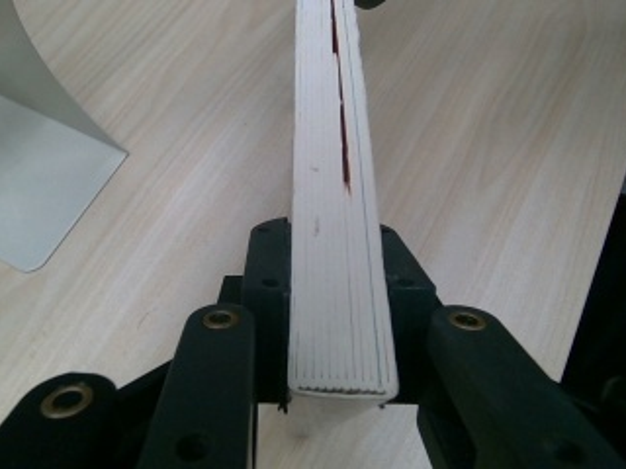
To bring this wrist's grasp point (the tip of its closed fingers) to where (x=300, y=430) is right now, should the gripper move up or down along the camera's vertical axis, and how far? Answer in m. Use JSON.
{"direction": "down", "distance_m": 0.078}

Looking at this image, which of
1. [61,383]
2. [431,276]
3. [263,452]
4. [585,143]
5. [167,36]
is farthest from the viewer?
[167,36]

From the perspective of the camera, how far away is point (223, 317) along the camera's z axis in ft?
0.243

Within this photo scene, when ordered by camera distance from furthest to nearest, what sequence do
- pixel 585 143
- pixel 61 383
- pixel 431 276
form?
pixel 585 143, pixel 431 276, pixel 61 383

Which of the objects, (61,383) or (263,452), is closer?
(61,383)

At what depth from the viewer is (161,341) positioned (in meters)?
0.198

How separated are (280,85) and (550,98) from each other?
16.5 centimetres

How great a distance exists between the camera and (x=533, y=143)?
25.2cm

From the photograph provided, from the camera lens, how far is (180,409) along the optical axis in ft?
0.172

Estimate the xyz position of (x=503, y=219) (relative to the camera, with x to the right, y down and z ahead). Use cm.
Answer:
(10.1, -0.8, 23.1)

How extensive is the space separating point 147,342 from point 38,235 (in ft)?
0.286

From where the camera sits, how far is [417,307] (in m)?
0.082

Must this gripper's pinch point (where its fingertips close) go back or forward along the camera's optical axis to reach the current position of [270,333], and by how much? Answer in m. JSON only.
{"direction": "back", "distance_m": 0.034}

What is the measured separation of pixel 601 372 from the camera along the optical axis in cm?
25.0

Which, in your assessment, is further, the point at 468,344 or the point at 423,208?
the point at 423,208

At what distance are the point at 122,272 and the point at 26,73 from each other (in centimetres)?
11.7

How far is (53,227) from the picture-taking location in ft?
0.717

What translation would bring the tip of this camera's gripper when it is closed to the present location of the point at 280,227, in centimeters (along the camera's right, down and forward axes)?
(-1.1, -0.9, -0.5)

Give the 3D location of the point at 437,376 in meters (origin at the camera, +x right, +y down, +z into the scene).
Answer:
(0.021, 0.025, 0.075)

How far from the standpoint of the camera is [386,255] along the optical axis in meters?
0.093

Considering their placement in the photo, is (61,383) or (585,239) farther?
(585,239)

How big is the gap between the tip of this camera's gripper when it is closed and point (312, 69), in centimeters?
5.3

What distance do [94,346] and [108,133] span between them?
0.126 metres

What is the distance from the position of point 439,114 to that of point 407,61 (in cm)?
4.5

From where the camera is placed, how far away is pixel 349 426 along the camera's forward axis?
0.187 meters

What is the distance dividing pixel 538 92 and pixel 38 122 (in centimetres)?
30.6

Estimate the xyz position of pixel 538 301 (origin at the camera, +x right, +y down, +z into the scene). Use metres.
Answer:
(0.110, 0.033, 0.214)
